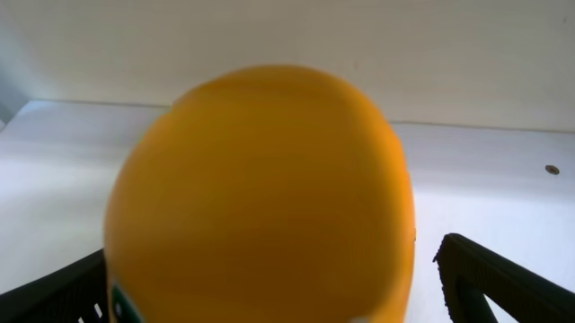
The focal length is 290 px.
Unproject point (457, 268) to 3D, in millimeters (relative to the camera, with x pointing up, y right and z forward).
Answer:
(-32, 53, 87)

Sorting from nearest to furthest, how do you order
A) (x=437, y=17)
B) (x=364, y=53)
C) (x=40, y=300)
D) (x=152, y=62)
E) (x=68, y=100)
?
(x=40, y=300)
(x=437, y=17)
(x=364, y=53)
(x=152, y=62)
(x=68, y=100)

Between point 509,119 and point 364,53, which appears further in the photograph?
point 509,119

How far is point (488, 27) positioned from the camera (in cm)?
15.2

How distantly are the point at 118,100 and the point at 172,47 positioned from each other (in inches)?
3.05

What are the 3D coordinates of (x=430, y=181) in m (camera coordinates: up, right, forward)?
(-0.012, 0.095, 0.185)

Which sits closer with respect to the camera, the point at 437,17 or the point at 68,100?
the point at 437,17

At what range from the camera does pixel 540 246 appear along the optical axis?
0.525 feet

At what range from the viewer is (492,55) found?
164mm

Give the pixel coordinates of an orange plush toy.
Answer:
(261, 189)

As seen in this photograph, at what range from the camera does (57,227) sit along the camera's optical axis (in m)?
0.172

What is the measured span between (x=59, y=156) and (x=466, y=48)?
270 millimetres

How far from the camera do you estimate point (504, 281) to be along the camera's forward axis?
0.071m

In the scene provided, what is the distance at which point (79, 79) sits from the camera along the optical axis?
21.1 cm

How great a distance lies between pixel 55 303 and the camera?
6.1cm

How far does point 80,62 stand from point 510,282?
0.252 meters

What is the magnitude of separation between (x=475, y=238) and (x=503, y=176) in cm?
5.3

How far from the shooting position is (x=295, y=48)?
174mm
